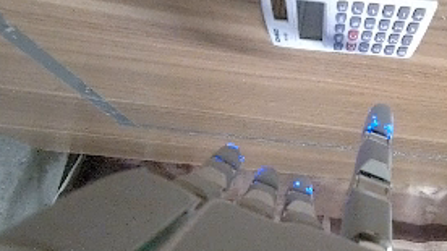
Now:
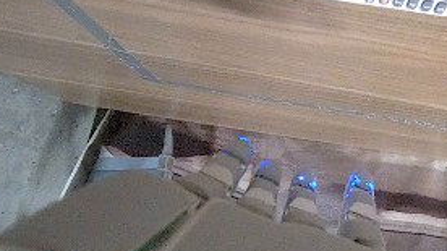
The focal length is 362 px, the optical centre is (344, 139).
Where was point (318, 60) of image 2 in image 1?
[290, 101]
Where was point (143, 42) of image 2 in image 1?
[120, 91]
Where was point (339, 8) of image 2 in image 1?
[310, 57]
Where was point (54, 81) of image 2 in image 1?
[24, 130]
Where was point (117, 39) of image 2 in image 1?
[94, 89]
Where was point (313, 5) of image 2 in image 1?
[285, 55]
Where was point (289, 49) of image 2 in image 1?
[262, 92]
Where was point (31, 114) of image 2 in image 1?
out of view
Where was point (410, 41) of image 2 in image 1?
[374, 82]
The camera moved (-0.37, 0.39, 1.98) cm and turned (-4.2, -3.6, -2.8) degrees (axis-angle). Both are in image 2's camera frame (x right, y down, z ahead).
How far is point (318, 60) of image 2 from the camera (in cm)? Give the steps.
Same point in image 1: (290, 101)
Lens distortion: small, but non-square pixels can throw off triangulation
Depth ≈ 30.1 cm
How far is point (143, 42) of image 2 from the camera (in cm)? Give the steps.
Same point in image 1: (120, 91)
Lens distortion: small, but non-square pixels can throw off triangulation
Depth ≈ 31.4 cm
